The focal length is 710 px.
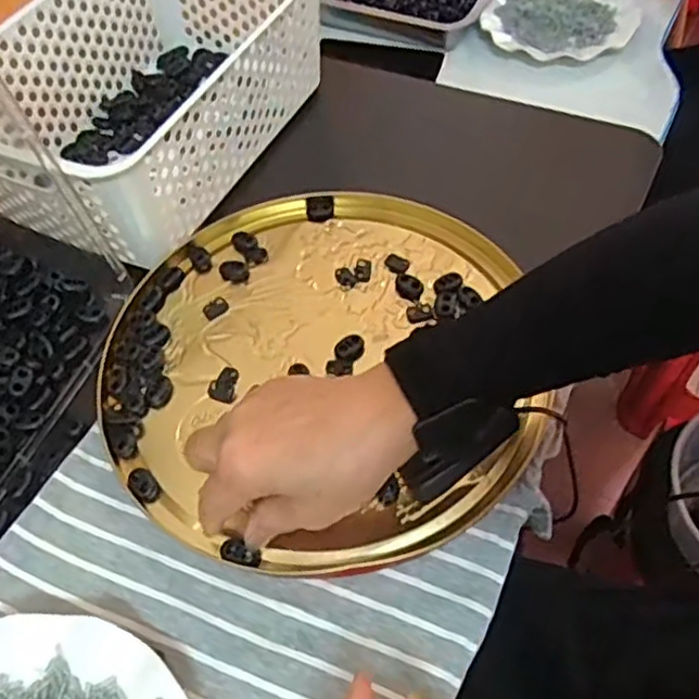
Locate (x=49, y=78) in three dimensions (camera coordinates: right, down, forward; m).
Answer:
(-0.261, -0.235, 0.621)

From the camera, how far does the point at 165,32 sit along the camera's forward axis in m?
0.724

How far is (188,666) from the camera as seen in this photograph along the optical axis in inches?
14.77

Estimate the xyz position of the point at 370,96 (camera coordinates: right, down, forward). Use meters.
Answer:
(0.020, -0.244, 0.691)

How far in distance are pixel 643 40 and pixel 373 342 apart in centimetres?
60.8

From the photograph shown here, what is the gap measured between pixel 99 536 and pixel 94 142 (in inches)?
15.03

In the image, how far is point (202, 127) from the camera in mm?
524

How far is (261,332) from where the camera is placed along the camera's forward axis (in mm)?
501

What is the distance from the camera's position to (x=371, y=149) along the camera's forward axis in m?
0.717

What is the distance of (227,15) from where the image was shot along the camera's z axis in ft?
2.269

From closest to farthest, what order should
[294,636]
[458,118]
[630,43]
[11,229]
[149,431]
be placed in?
[294,636] < [149,431] < [11,229] < [458,118] < [630,43]

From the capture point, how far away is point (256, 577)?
0.401 m

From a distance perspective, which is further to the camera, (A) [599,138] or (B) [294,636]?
(A) [599,138]

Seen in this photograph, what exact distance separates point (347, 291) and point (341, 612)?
22.9cm

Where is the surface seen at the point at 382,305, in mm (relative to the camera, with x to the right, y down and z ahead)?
(23, -31, 506)

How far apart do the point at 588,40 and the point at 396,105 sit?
0.324m

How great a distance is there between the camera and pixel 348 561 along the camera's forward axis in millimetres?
403

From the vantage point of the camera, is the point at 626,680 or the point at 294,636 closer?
the point at 294,636

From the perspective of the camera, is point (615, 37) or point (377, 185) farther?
point (615, 37)

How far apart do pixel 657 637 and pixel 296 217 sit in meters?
0.404

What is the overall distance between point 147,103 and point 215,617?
485 millimetres

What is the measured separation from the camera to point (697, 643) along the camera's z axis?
1.551 feet

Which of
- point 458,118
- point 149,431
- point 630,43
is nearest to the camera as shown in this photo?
point 149,431
